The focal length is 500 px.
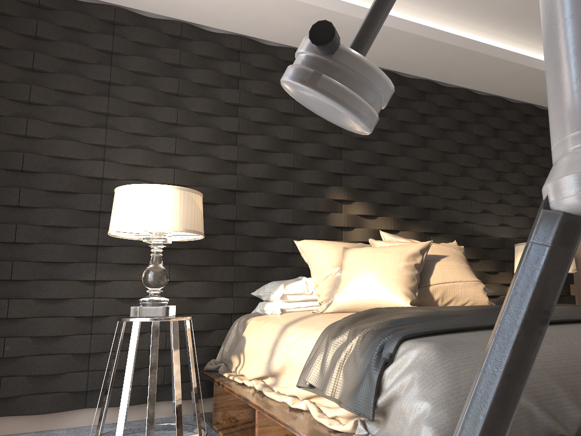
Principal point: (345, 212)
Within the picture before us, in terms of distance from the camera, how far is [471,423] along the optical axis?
0.25 meters

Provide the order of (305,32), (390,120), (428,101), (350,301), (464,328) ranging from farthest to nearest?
(428,101) > (390,120) > (305,32) > (350,301) > (464,328)

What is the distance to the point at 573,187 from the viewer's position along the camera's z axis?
0.25 meters

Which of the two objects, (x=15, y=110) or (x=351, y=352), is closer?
(x=351, y=352)

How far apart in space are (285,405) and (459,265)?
1.26 meters

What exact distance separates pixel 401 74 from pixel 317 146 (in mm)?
1126

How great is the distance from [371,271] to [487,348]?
2.25 m

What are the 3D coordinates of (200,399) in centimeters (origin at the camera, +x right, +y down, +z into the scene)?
(-90, 114, 307)

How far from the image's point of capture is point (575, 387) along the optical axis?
55.3 inches

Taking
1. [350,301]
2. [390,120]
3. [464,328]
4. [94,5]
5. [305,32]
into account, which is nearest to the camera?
[464,328]

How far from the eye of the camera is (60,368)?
8.83 feet

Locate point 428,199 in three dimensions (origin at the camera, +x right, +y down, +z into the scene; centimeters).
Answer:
(67, -11, 401)

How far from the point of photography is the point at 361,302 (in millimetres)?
2471

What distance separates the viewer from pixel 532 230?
0.28 metres

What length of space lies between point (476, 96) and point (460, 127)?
385 millimetres

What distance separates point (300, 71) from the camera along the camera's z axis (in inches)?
11.4

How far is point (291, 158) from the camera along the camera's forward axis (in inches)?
138

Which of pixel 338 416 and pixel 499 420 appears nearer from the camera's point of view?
pixel 499 420

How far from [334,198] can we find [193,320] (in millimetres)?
1278

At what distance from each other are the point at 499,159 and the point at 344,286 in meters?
2.57

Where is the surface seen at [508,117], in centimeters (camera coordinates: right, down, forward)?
(150, -88, 460)

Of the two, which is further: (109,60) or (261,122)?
(261,122)

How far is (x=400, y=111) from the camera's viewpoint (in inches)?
159
